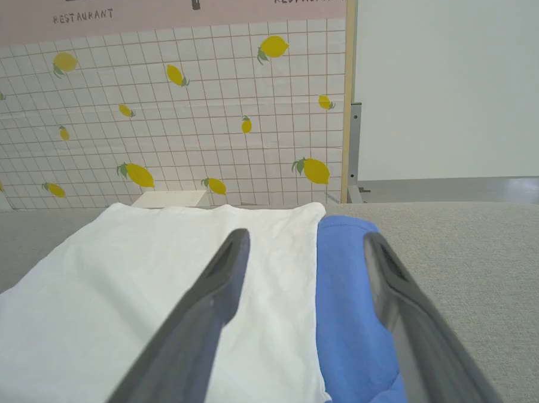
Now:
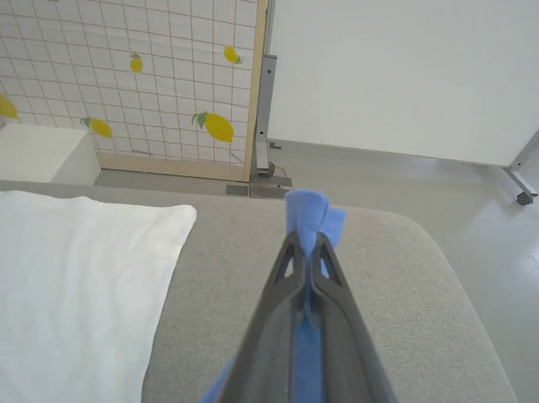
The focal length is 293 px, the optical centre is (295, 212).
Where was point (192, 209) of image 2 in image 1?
[321, 205]
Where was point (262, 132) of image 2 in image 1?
[353, 175]
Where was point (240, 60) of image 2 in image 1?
[333, 105]
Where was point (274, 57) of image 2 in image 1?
[359, 103]
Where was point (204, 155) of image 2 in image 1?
[304, 200]
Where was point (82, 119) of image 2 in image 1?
[203, 180]
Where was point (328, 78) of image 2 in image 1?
[414, 112]
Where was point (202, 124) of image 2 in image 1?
[301, 170]
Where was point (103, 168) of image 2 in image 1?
hidden
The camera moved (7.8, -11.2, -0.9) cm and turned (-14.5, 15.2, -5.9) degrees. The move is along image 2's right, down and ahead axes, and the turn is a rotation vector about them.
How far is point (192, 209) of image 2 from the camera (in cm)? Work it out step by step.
In image 1: (321, 205)
Lens distortion: small
Corrected for the turn = (321, 205) rotated by (14.5, -15.2, 5.9) degrees = (246, 127)
Shift in y = 127 - 209 = -82 px
Pixels from centre = 127 - 212 = -85 px
Depth = (focal length * move down - pixels from centre * move ahead) / shift = (293 * (-11.2) - (-85) * (-0.9)) / (-82) = (-3281.6 - 76.5) / (-82) = -3358.1 / (-82) = 41.0 cm
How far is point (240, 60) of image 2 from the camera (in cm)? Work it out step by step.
In image 1: (333, 105)
Lens distortion: small
Corrected for the turn = (333, 105) rotated by (14.5, -15.2, 5.9) degrees = (271, 12)
Shift in y = 12 - 60 = -48 px
Pixels from centre = 12 - 212 = -200 px
Depth = (focal length * move down - pixels from centre * move ahead) / shift = (293 * (-11.2) - (-200) * (-0.9)) / (-48) = (-3281.6 - 180) / (-48) = -3461.6 / (-48) = 72.1 cm
